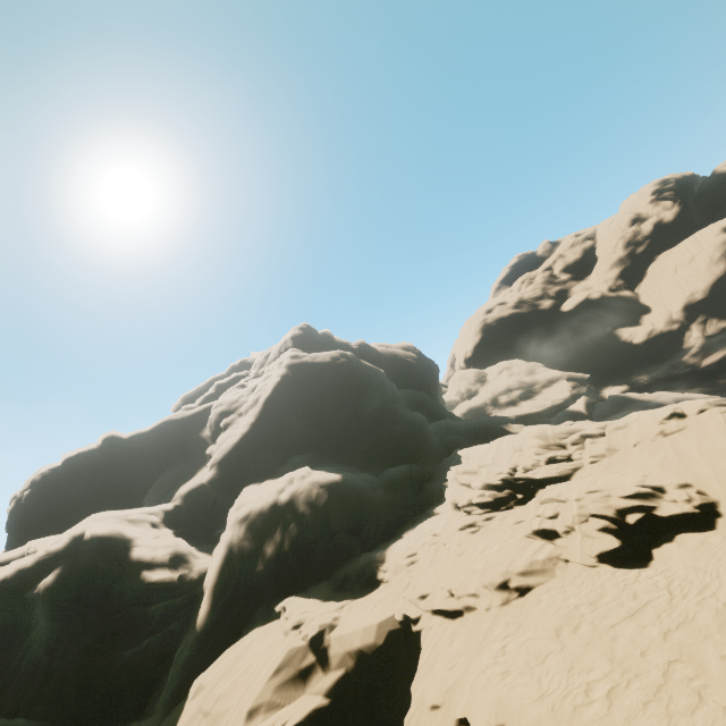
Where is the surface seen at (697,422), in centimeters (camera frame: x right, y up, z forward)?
(1379, -246, 1498)

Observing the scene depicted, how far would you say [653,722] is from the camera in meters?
5.93

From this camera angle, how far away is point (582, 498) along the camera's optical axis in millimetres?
14156

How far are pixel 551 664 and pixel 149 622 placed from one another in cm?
2510

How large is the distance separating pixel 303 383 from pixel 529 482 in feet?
92.2

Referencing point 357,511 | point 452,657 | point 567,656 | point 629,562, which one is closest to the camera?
point 567,656

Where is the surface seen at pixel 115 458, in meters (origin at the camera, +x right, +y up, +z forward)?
(-31.24, -12.08, 45.75)

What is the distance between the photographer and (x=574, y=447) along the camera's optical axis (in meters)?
19.9

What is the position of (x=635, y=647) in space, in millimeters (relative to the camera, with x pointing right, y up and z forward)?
(5772, -6012, 7680)

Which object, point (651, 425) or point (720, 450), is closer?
point (720, 450)

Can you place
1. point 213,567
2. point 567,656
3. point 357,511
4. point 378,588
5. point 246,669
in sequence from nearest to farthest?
point 567,656 < point 246,669 < point 378,588 < point 213,567 < point 357,511

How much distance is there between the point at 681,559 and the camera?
10.6 m

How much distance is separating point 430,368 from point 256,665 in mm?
56422

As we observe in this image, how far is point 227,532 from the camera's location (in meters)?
25.1

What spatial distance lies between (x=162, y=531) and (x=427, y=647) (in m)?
23.5

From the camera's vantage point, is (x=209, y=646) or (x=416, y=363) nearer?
(x=209, y=646)

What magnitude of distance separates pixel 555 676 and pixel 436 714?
322cm

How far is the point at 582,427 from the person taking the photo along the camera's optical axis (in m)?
21.5

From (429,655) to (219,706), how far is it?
32.8 feet

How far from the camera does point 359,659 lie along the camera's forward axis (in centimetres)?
1476

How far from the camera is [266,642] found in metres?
17.6

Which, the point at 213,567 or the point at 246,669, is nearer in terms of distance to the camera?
the point at 246,669

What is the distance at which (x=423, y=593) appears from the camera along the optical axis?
15.3 metres
